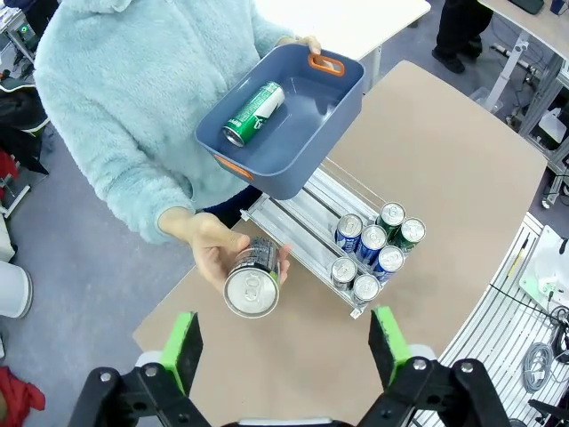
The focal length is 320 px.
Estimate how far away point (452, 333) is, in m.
0.65
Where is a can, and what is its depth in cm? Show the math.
Location: (250, 119)
Edges: (245, 104), (264, 122)
Size in the image = sqrt((264 - 245)^2 + (122 - 104)^2) = 26 px
Actual size: about 4.8 cm
Distance from the camera = focal length * actual size / size in the image = 320 * 4.8 / 26 = 59.1 cm
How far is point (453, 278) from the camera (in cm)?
69.6
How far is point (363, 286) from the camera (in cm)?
60.1
